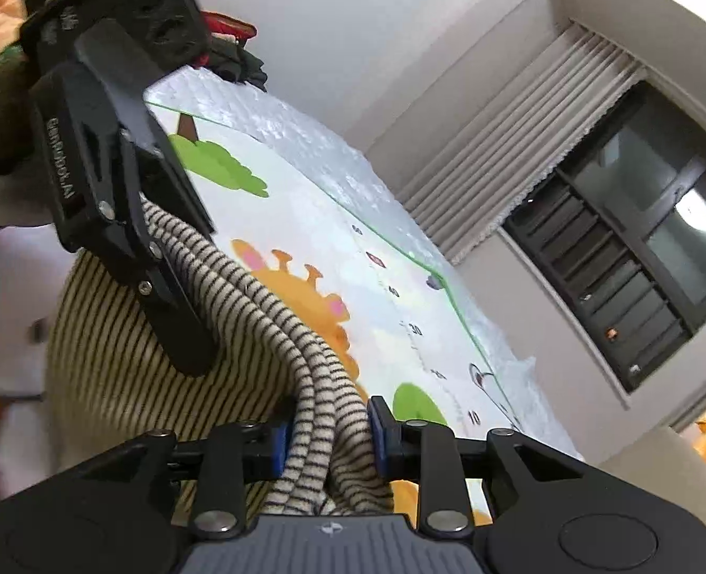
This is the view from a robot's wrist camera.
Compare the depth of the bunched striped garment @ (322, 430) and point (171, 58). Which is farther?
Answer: Point (171, 58).
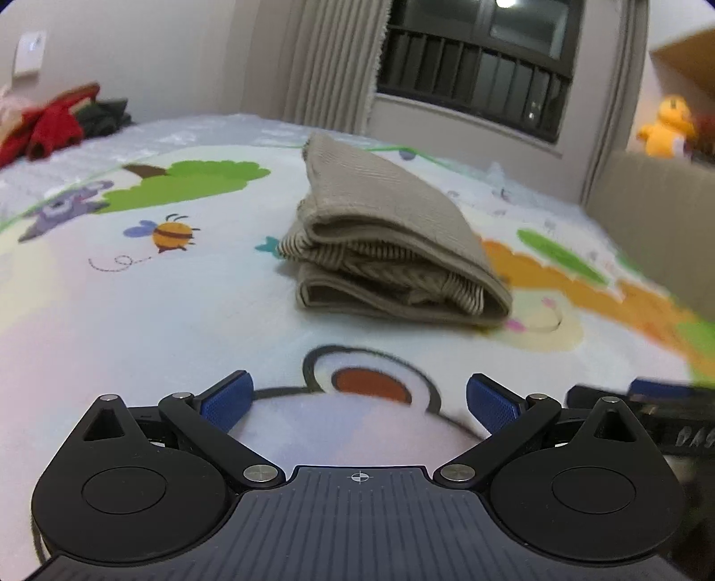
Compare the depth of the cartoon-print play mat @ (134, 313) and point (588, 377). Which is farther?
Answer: Point (588, 377).
